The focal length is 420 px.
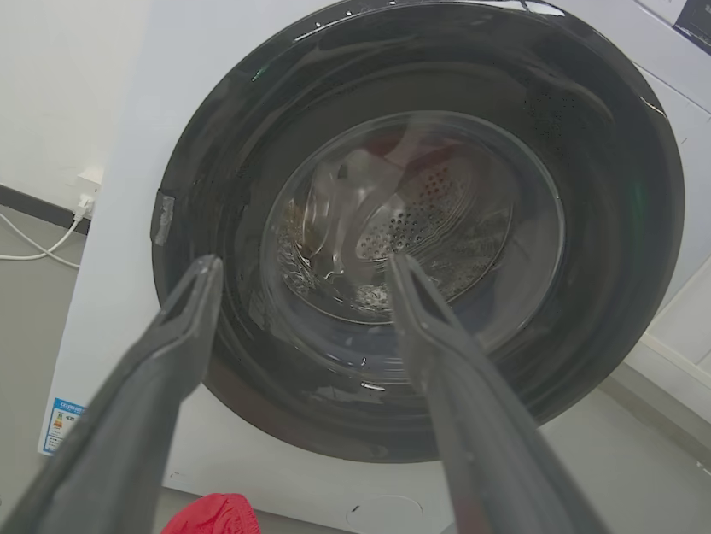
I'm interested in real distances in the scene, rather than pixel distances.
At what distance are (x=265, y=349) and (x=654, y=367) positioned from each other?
2197 mm

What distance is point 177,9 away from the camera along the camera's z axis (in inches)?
11.80

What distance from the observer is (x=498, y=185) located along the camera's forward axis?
43.8 centimetres

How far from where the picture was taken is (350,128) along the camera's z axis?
1.205 feet

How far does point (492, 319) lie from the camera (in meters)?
0.51

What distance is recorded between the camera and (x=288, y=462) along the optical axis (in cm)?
59.9

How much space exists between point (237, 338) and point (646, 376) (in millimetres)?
2231

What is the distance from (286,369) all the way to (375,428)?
13.2cm

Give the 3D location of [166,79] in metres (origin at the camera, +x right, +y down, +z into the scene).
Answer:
(-0.157, -0.155, 0.324)

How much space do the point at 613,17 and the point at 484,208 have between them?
201 millimetres

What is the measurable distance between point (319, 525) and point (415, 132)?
0.64 meters

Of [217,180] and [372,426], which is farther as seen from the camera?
[372,426]

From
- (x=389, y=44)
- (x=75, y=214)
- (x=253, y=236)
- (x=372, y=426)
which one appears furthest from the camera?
(x=75, y=214)

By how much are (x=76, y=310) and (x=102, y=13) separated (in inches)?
28.90

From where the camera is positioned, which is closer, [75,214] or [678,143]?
[678,143]

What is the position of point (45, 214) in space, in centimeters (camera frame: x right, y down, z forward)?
(-82.3, -13.9, 102.5)

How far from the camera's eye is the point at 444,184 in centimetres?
44.7

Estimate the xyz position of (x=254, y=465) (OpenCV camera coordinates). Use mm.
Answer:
(-143, 281, 597)

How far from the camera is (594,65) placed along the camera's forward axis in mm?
333

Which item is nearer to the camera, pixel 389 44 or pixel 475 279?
pixel 389 44

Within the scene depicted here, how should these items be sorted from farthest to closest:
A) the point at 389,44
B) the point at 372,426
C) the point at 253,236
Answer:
the point at 372,426 > the point at 253,236 > the point at 389,44

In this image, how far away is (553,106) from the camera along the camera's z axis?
358 mm

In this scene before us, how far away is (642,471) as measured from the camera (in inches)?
54.33
